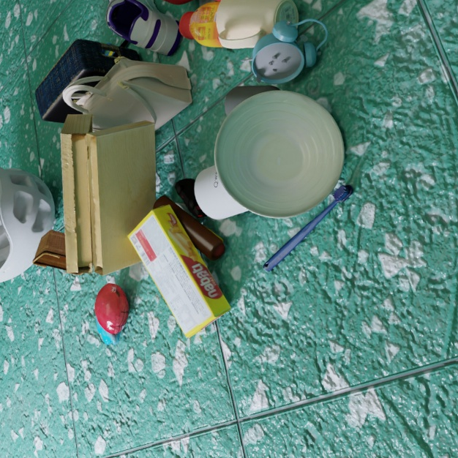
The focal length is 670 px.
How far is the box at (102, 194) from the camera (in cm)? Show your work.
Edge pixels: (85, 114), (85, 272)
True size across the view: about 26.8 cm
Size in pixels = 272 - 114 = 158 px
Distance = focal length * true size / size in pixels = 670 * 26.8 / 158 = 113.6 cm
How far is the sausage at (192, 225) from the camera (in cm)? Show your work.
Edge pixels: (155, 201), (223, 254)
True size across the view: about 14.2 cm
Size in pixels = sqrt((223 - 155)^2 + (254 - 201)^2) = 86 px
Distance = focal length * true size / size in pixels = 670 * 14.2 / 86 = 110.6 cm
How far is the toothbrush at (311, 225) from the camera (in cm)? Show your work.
Edge pixels: (350, 185), (265, 270)
True size across the view: about 16.9 cm
Size in pixels = sqrt((350 - 265)^2 + (270 - 185)^2) = 120 px
Distance = focal length * true size / size in pixels = 670 * 16.9 / 120 = 94.4 cm
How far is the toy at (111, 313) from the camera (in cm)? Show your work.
Edge pixels: (118, 285), (104, 342)
True size across the view: about 11.2 cm
Size in pixels = sqrt((118 - 104)^2 + (342 - 285)^2) = 59 px
Distance = focal length * true size / size in pixels = 670 * 11.2 / 59 = 127.2 cm
